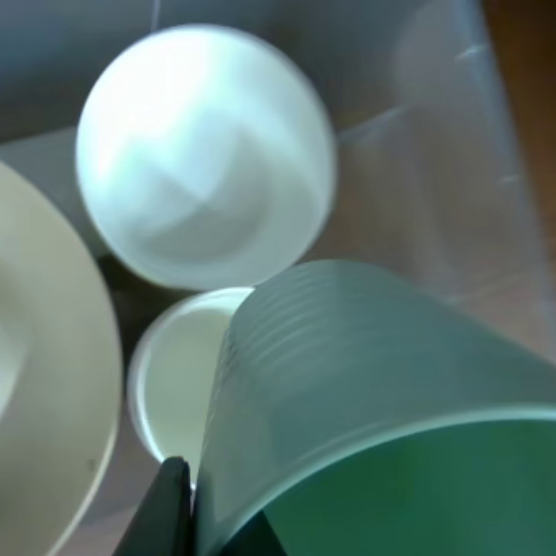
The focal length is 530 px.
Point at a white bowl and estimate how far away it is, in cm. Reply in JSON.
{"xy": [205, 138], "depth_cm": 29.2}
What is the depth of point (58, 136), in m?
0.289
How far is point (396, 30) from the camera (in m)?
0.353
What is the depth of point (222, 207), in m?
0.294
